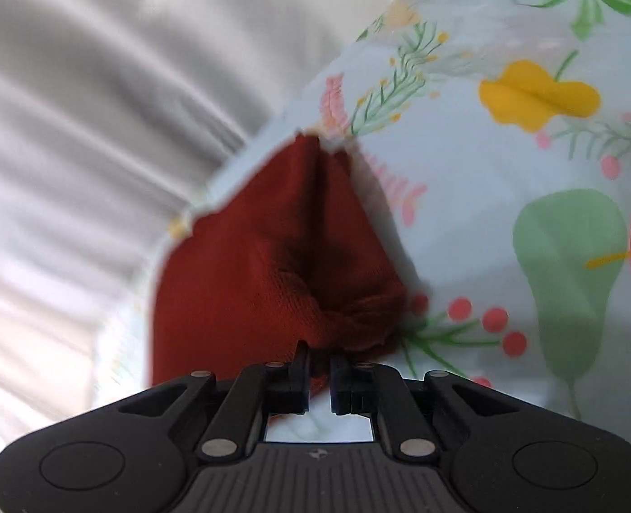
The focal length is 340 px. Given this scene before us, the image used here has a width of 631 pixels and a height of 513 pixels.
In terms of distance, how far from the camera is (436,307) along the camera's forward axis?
14.6 centimetres

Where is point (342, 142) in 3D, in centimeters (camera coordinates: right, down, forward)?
(2.1, -9.2, 26.0)

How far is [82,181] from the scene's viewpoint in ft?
1.456

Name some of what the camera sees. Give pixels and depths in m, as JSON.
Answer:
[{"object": "curtains", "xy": [66, 145], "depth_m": 0.391}, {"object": "light blue floral sheet", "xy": [495, 198], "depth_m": 0.144}, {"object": "red garment", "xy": [269, 271], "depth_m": 0.160}]

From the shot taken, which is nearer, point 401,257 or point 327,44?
point 401,257

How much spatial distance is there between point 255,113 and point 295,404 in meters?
0.450

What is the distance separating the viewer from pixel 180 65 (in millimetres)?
365

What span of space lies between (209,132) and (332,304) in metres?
0.407

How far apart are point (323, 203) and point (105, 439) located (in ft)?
0.528

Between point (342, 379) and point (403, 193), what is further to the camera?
point (403, 193)

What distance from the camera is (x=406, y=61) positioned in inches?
9.61

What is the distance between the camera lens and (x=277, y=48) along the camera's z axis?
38.3 centimetres

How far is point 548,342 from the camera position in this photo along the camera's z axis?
0.103 metres

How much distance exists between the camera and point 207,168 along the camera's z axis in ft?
1.603

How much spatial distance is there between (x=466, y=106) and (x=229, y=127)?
0.368 metres

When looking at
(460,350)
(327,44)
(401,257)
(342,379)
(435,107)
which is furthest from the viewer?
(327,44)

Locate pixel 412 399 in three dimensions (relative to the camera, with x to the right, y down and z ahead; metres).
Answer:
(0.023, 0.034, 0.073)

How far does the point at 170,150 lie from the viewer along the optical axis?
44.6 centimetres
